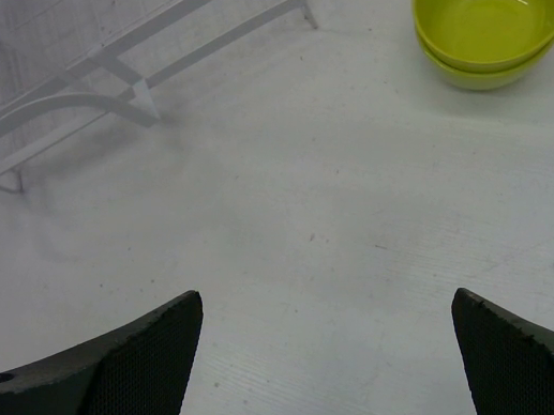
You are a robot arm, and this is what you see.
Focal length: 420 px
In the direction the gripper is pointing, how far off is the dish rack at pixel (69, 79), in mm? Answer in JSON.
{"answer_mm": 254}
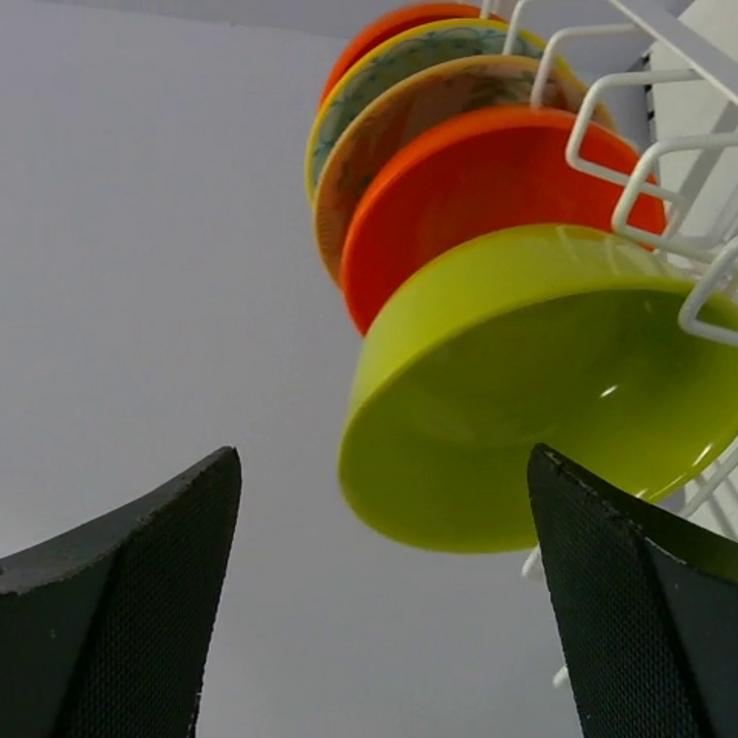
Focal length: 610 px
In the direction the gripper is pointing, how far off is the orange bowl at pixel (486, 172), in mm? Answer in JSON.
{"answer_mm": 89}
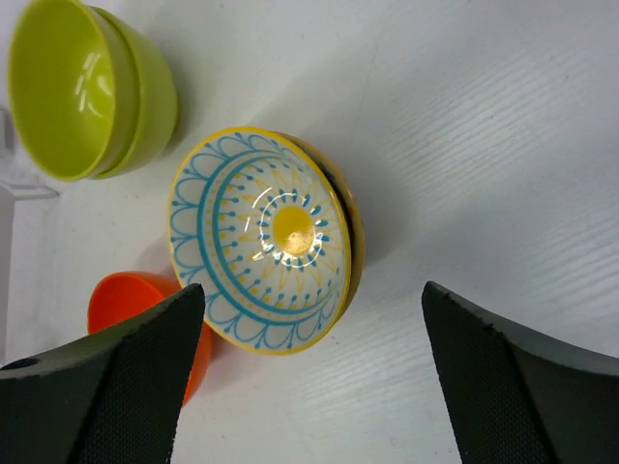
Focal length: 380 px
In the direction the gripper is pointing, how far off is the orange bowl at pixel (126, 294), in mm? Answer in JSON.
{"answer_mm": 74}
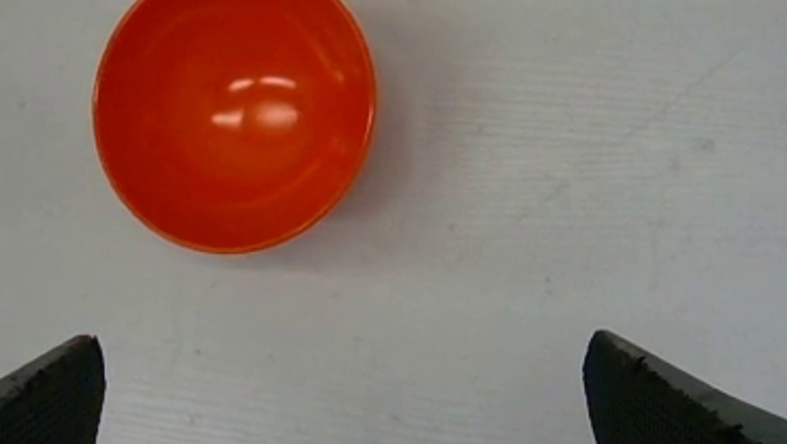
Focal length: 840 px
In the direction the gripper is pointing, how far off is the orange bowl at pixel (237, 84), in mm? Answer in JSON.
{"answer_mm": 188}
